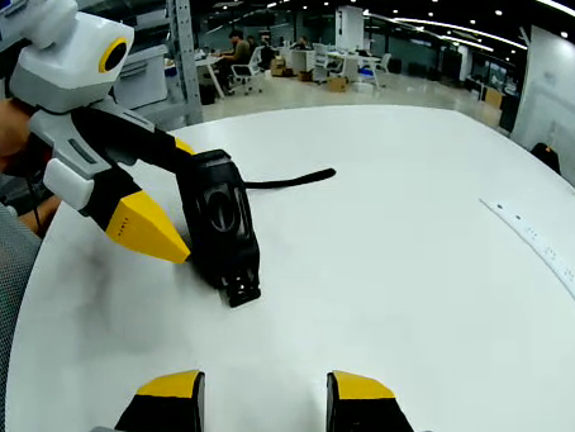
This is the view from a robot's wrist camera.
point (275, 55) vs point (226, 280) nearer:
point (226, 280)
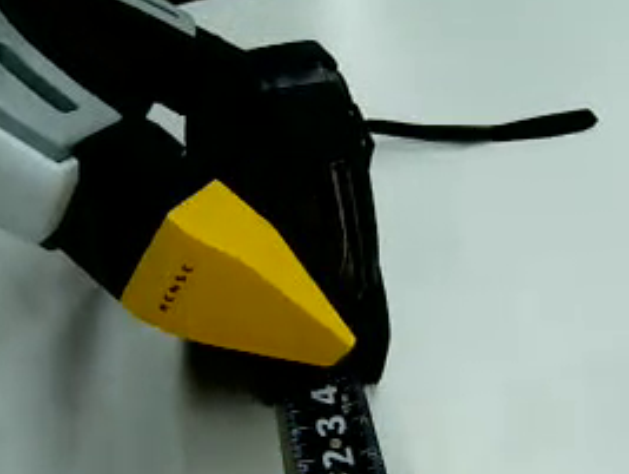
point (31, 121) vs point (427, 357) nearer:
point (31, 121)
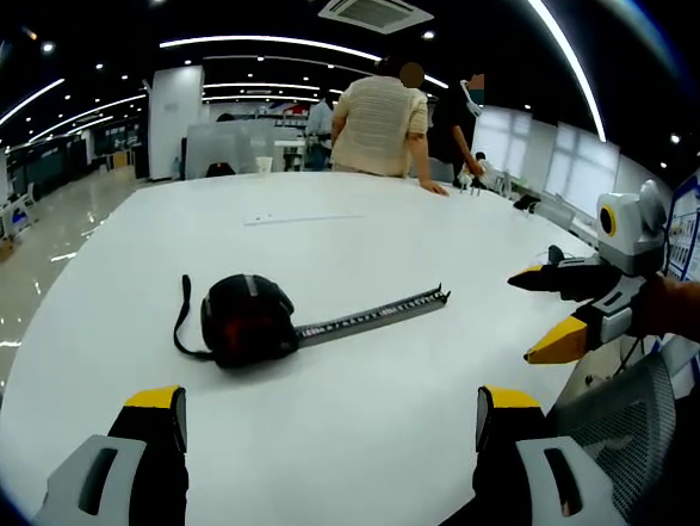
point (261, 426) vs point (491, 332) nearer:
point (261, 426)
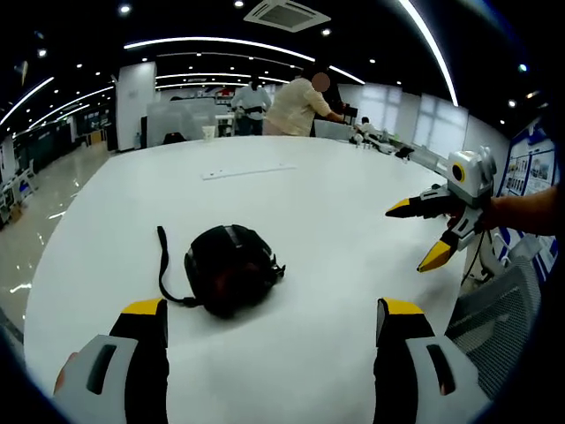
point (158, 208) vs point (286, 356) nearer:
point (286, 356)
